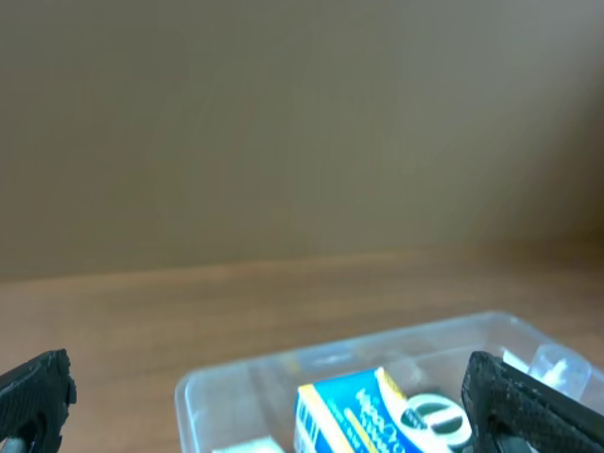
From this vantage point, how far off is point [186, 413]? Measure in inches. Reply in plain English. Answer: In this image, the depth of point [186, 413] is roughly 10 in.
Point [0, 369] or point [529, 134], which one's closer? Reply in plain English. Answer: Looking at point [529, 134] and point [0, 369], what sits nearer the lens is point [0, 369].
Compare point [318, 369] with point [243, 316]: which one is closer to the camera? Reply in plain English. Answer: Between point [318, 369] and point [243, 316], the one closer to the camera is point [318, 369].
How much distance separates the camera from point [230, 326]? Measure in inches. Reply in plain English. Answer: The camera is separated from point [230, 326] by 20 in.
